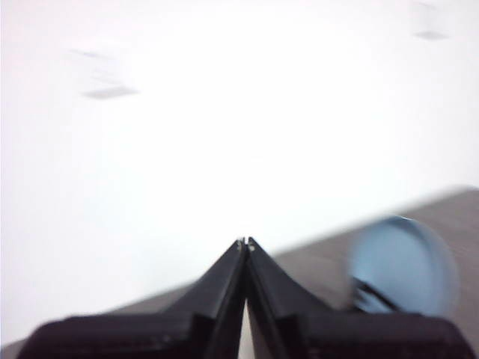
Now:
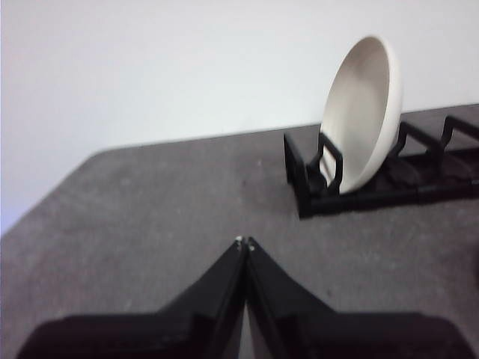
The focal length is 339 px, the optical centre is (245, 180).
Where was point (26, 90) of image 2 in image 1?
out of view
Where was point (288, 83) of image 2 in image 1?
[185, 253]
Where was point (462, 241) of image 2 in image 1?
out of view
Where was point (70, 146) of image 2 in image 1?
out of view
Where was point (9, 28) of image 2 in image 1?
out of view
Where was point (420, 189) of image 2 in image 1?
out of view
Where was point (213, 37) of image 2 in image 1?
[109, 229]
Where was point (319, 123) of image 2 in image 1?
hidden
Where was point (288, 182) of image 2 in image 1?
out of view
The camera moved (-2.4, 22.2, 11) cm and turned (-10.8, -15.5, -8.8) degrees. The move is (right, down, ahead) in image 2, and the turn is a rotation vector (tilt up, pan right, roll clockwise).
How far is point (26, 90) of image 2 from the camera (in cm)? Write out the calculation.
Same point in image 1: out of view, so can't triangulate
Depth by eye ≈ 71.8 cm
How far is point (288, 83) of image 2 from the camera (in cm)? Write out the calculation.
Same point in image 1: (185, 253)
Lens distortion: small
Corrected for the turn = (185, 253) rotated by (10.8, 15.5, 8.8) degrees = (272, 185)
Parallax in y = 185 - 83 = 102 px
Pixels from centre = 185 - 180 = 5 px
Depth = (focal length · move down - pixels from centre · move ahead) / parallax = (339 · 22.2 - 5 · 11) / 102 = (7525.8 - 55) / 102 = 7470.8 / 102 = 73.2 cm
